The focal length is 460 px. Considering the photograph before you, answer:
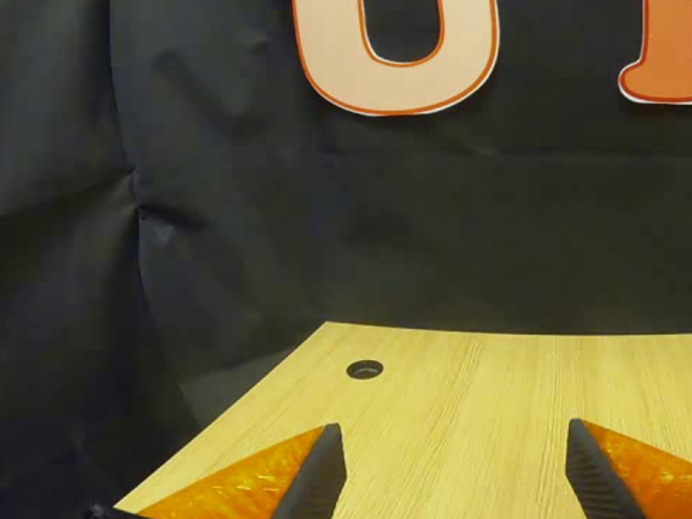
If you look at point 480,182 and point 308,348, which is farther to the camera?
point 308,348

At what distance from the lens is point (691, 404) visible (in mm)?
404

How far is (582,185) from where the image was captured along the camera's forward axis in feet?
1.583

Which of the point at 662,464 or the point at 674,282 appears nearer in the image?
the point at 662,464

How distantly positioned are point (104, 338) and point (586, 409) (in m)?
0.659

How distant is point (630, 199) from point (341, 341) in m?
0.503

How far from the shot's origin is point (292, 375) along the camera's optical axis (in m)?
0.664

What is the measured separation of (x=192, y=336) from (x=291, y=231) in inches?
10.21

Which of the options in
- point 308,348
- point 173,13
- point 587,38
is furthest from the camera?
point 308,348

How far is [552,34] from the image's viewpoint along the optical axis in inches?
16.18

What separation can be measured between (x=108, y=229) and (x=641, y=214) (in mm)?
716

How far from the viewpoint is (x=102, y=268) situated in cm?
59.2

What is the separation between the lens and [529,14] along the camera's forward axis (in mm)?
410

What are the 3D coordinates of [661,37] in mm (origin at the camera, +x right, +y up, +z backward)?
(336, 283, -356)

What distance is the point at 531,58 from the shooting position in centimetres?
43.6

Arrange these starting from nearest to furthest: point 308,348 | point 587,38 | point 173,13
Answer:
point 587,38
point 173,13
point 308,348

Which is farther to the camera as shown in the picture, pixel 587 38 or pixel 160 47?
pixel 160 47

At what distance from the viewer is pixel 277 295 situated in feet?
2.405

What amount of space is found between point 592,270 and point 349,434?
1.288 ft

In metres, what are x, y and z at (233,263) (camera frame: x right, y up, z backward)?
(-0.177, -0.008, -0.695)

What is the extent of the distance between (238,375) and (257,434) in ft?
0.780

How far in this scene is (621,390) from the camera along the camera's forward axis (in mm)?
474

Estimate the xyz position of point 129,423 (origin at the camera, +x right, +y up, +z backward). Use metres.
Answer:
(-0.362, -0.294, -0.632)
